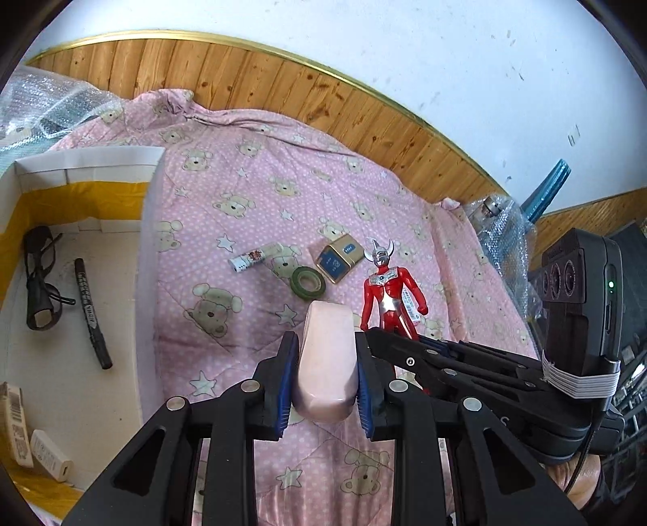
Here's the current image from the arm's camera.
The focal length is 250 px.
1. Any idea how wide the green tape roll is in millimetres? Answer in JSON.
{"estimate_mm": 49}
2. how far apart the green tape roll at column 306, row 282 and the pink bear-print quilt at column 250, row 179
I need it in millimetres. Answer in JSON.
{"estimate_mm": 231}
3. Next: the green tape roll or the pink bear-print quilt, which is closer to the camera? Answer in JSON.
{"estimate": "green tape roll"}
